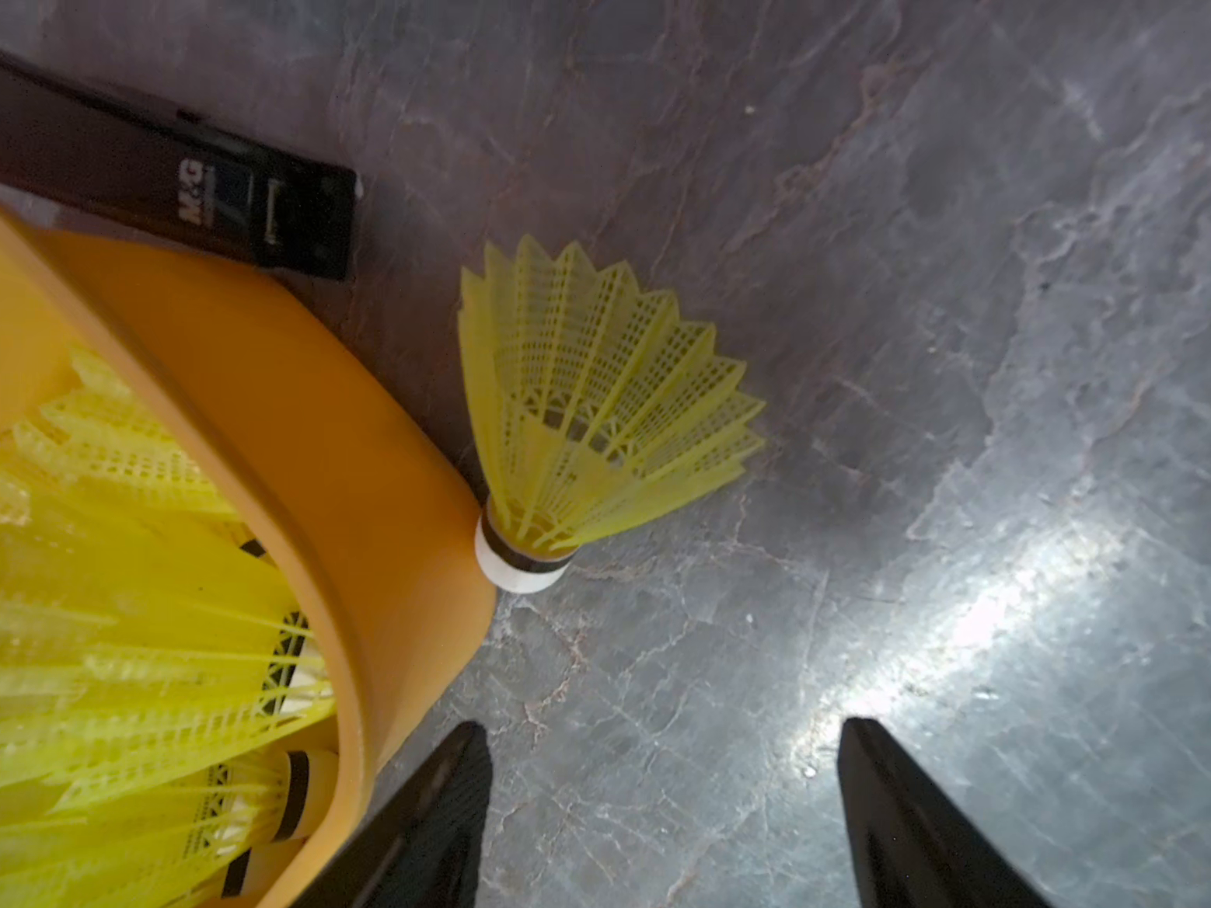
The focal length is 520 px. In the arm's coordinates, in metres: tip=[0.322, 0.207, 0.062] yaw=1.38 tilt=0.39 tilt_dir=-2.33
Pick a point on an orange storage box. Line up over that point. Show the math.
Orange storage box: at (305, 419)
Spot straight below the gripper: (728, 606)
Gap right in the image ≈ -0.088 m
Gap up in the image ≈ 0.050 m
Image right, in the arm's axes = (cos(yaw), sin(yaw)) = (cos(1.38), sin(1.38)) = (0.190, 0.982)
Image up, in the arm's axes = (-sin(yaw), cos(yaw)) = (-0.982, 0.190)
Move = gap right * image right + gap up * image up = -0.088 * (0.190, 0.982) + 0.050 * (-0.982, 0.190) = (-0.066, -0.077) m
New position = tip + move = (0.322, 0.207) + (-0.066, -0.077) = (0.256, 0.130) m
Distance to move = sqrt((-0.066)^2 + (-0.077)^2) = 0.101 m
Lined up before moving (within 0.02 m)? 0.101 >= 0.02, so no
